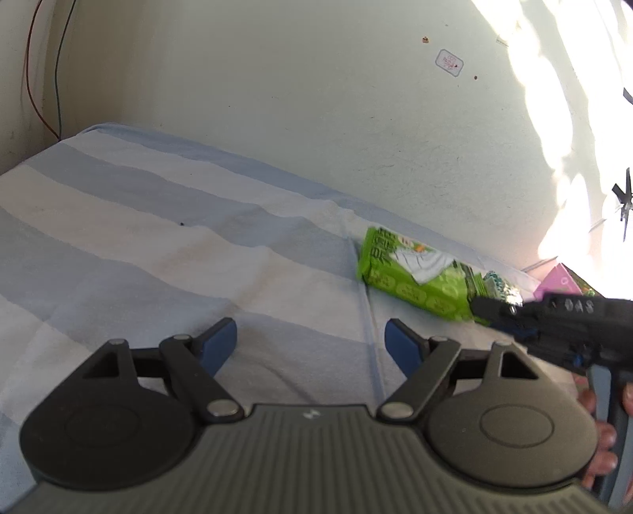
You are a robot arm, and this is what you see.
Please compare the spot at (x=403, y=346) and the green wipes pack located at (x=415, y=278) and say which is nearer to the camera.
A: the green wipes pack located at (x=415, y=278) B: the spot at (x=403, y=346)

B

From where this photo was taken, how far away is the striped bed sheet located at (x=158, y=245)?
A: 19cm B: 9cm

A

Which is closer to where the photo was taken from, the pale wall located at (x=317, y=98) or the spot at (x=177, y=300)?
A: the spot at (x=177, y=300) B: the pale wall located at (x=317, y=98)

A

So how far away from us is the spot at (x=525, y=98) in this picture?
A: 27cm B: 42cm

A

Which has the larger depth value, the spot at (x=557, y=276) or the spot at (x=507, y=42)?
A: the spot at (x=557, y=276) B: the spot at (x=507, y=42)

A

